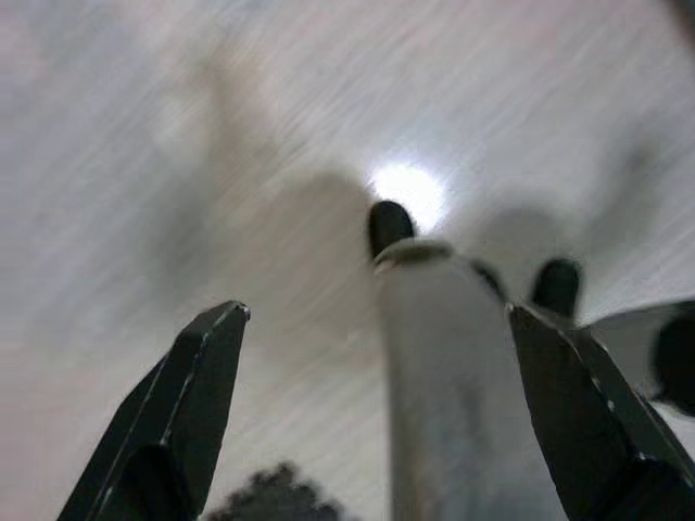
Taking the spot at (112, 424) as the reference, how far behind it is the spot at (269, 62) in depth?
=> About 0.517 m
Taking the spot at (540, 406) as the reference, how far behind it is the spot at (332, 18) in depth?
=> About 0.486 m
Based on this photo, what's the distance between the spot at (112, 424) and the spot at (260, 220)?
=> About 0.566 m
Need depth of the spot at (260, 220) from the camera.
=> About 0.624 m
